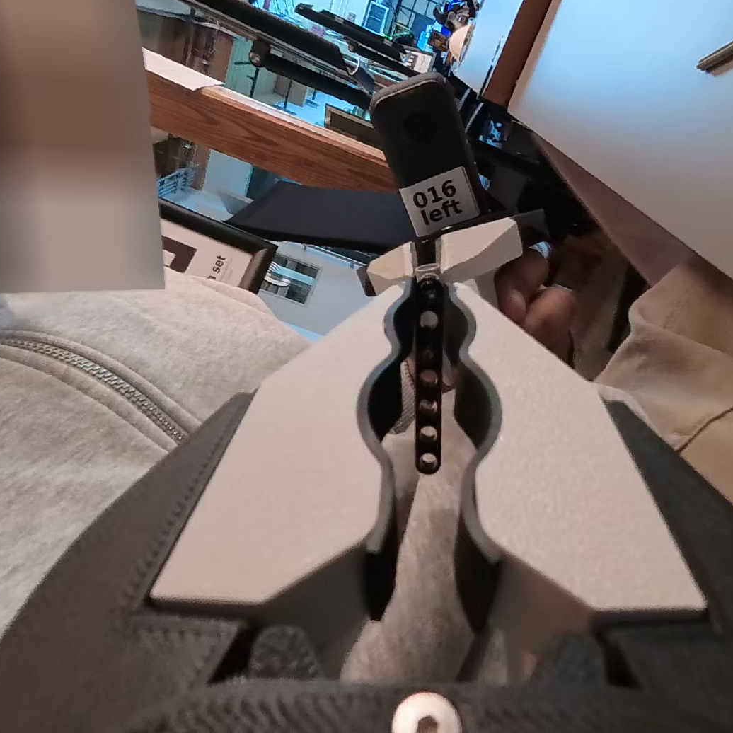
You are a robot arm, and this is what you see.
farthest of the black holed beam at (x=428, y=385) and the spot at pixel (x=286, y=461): black holed beam at (x=428, y=385)
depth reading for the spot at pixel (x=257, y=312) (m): 0.345
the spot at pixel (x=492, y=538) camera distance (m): 0.071
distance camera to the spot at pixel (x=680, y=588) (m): 0.063
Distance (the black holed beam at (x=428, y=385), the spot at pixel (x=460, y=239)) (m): 0.073
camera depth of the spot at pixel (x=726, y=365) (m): 0.205
